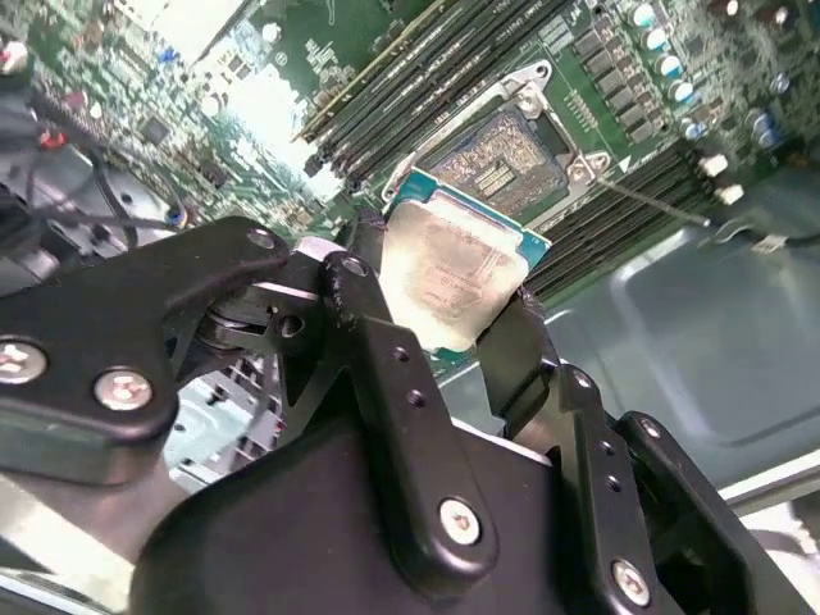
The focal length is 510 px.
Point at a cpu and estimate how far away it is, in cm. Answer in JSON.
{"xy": [449, 276], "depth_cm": 14.4}
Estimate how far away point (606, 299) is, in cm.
28.9
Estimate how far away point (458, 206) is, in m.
0.135
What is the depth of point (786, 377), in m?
0.194
